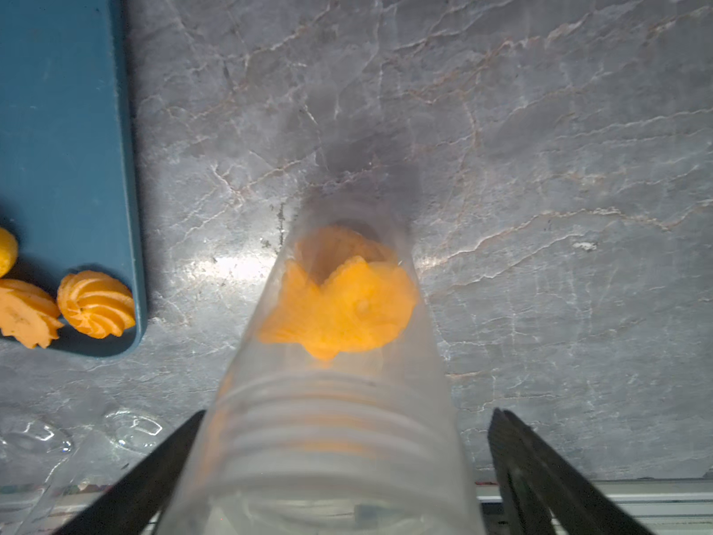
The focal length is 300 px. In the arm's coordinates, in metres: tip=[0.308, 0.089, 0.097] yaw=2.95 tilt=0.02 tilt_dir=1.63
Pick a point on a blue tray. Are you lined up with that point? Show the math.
Blue tray: at (25, 95)
Spot straight below the gripper: (351, 277)
Gap right in the image ~ -0.141 m
Gap up in the image ~ 0.087 m
Image right, in the arm's axes = (cos(yaw), sin(yaw)) = (cos(2.95), sin(2.95)) = (-0.982, 0.190)
Image up, in the arm's axes = (-sin(yaw), cos(yaw)) = (-0.190, -0.982)
Move = gap right * image right + gap up * image up = -0.141 * (-0.982, 0.190) + 0.087 * (-0.190, -0.982) = (0.122, -0.112) m
Goal = tip + move = (0.308, 0.089) + (0.122, -0.112) = (0.430, -0.023) m
Length of the move = sqrt(0.122**2 + (-0.112)**2) = 0.166 m
Lined up (within 0.02 m)? 0.166 >= 0.02, so no
